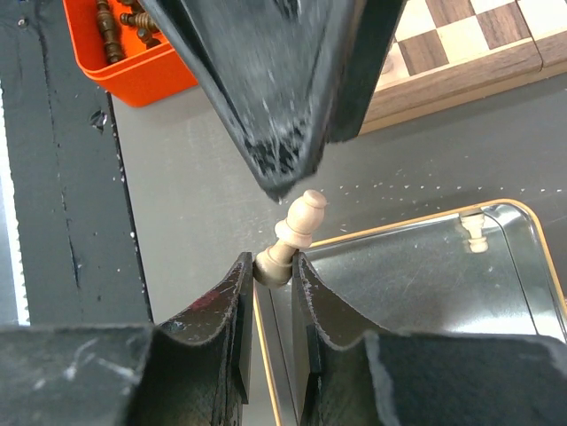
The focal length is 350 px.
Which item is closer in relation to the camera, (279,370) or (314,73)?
(314,73)

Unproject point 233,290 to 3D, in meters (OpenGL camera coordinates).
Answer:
(-0.015, -0.022, -0.102)

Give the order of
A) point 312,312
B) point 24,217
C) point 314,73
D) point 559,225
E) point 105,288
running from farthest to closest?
point 24,217
point 105,288
point 559,225
point 312,312
point 314,73

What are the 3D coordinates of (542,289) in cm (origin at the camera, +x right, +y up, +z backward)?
(16.6, -4.7, -22.0)

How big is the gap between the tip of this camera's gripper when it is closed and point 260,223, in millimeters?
146

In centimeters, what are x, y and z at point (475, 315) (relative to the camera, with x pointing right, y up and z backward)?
(13.9, -7.2, -24.9)

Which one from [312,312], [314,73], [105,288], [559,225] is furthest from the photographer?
[105,288]

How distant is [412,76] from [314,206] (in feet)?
0.632

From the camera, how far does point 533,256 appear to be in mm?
220

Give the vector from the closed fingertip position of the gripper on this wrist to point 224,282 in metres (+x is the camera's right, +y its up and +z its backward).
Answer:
(-0.015, -0.001, 0.039)

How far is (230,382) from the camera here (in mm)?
56

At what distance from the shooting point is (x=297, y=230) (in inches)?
5.00

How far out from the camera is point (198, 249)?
0.300 meters

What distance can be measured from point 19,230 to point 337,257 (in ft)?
0.988

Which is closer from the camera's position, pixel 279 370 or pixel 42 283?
pixel 279 370

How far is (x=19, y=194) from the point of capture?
0.335 m

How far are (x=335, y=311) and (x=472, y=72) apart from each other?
0.806 ft

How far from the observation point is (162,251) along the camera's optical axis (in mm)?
306

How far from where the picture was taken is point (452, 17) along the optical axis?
0.863 ft

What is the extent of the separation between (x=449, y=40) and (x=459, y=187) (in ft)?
0.367

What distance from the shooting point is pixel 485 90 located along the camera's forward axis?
0.263 metres

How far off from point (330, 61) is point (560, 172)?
0.907 ft

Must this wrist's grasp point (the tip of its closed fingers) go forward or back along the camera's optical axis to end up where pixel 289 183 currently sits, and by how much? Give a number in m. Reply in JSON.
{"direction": "back", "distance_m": 0.069}

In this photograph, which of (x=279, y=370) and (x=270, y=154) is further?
(x=279, y=370)

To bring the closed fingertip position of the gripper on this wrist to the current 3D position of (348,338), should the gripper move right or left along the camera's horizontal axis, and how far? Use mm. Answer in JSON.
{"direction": "right", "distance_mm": 16}

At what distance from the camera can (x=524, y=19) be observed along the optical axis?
0.253 metres

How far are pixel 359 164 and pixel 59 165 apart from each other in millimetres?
283
